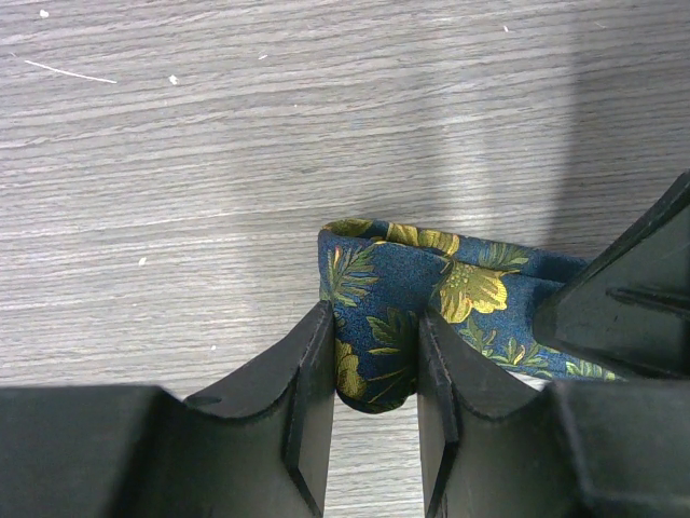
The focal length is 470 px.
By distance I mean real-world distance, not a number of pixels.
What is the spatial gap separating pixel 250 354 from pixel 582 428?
170 millimetres

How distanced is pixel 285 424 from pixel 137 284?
0.14 m

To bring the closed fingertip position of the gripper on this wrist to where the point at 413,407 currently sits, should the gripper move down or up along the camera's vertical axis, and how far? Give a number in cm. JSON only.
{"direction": "down", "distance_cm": 4.2}

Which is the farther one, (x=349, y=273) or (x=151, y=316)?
(x=151, y=316)

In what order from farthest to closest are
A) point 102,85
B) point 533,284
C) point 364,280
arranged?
point 102,85 → point 533,284 → point 364,280

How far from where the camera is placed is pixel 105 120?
7.53 inches

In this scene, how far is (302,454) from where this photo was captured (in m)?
0.10

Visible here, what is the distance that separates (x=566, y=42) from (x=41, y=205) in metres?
0.22

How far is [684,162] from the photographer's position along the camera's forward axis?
167 mm

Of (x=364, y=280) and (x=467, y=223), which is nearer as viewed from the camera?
(x=364, y=280)

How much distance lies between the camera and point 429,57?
17.4cm

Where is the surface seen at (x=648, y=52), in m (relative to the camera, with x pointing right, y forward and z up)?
(0.113, 0.164, 0.077)

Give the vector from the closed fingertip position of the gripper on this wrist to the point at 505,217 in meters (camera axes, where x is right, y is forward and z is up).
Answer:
(0.053, 0.028, 0.035)

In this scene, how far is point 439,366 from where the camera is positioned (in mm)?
98

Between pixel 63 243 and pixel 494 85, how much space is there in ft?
0.60

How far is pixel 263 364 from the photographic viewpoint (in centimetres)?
9.8

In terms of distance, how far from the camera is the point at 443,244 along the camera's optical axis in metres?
0.17

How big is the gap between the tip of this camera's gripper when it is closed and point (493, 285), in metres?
0.05

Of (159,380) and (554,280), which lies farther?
(159,380)

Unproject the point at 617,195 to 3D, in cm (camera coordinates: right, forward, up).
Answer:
(10.5, 17.1, 2.4)

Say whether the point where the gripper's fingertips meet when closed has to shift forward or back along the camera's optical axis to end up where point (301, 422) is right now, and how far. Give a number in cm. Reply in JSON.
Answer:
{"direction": "back", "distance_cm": 5.3}

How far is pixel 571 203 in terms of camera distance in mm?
173

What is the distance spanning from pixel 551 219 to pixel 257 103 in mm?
123

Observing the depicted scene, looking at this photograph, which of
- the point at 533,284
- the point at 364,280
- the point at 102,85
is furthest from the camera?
the point at 102,85

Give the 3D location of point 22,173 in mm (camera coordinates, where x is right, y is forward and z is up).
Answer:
(-130, 198, 35)

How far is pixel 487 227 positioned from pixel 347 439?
0.10 meters

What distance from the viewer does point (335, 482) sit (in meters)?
0.20
